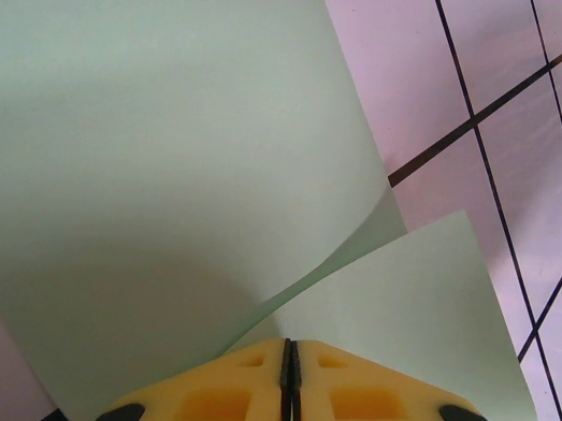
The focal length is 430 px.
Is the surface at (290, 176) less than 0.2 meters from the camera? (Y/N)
Y

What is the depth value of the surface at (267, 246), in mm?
101 millimeters

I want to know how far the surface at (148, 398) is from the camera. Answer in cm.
6.6 centimeters

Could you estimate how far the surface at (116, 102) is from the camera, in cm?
8.1 centimeters

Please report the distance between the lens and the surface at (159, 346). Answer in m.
0.083 meters

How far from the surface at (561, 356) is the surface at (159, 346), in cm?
21.1 centimeters

